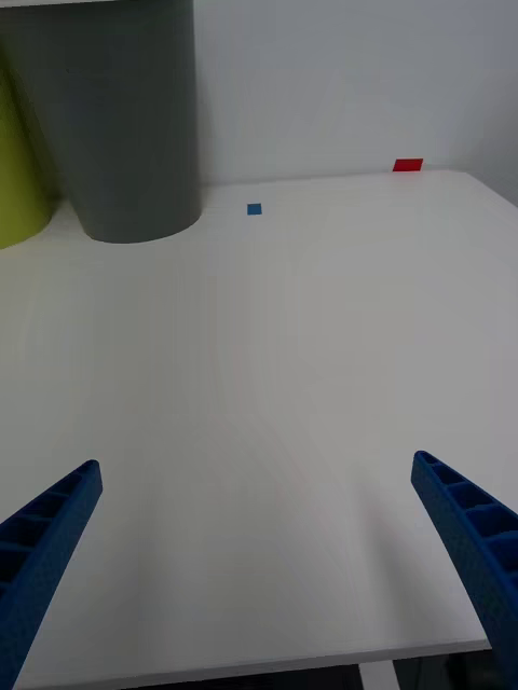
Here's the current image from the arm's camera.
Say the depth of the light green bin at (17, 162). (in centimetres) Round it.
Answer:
~51 centimetres
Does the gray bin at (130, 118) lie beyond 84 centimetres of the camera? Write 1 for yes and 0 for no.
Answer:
0
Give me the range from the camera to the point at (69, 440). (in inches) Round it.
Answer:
~11 inches
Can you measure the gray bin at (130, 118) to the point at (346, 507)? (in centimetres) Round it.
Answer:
~42 centimetres
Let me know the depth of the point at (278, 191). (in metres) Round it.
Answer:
~0.61 metres
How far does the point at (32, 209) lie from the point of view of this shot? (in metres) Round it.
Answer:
~0.54 metres
